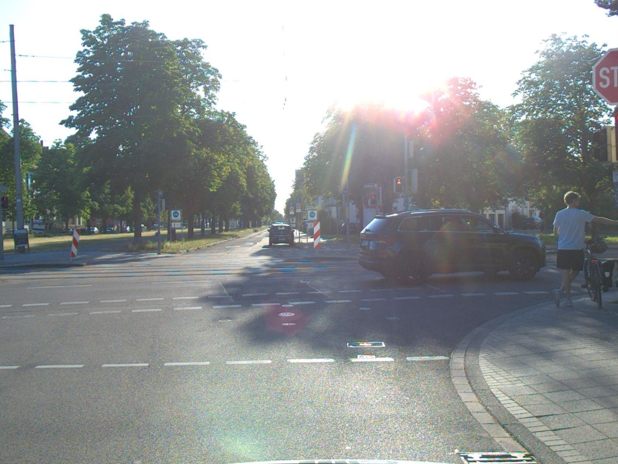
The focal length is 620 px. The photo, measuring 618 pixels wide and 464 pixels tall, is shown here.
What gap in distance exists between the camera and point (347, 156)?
42997 mm

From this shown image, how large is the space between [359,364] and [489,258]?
28.3 ft

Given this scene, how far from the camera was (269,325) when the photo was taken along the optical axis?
9488mm

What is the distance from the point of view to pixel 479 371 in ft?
21.5

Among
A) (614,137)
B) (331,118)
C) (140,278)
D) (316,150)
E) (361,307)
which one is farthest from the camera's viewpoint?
(316,150)

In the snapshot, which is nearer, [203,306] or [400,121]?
[203,306]

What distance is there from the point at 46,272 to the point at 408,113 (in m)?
20.7

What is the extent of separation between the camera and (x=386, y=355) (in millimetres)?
7352

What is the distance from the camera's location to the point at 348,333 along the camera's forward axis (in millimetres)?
8846

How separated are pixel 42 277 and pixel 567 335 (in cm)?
1489

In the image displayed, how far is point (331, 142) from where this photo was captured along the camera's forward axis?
4656 centimetres

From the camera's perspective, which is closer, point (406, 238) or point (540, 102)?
point (406, 238)

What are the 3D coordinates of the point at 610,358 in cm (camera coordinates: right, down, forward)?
(320, 127, 659)

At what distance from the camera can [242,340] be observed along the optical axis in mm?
8301

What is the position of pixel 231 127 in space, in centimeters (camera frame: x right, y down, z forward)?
(-624, -802, 5014)

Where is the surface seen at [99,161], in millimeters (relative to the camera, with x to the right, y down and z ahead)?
(-12410, -3951, 36965)

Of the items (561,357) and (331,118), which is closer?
(561,357)

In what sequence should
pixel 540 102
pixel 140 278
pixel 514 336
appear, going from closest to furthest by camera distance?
pixel 514 336 → pixel 140 278 → pixel 540 102

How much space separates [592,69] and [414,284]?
5.94 meters

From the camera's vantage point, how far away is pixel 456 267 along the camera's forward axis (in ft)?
47.4

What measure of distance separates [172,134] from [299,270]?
22017 mm

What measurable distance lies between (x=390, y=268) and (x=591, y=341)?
23.5 ft

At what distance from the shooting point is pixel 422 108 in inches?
1308
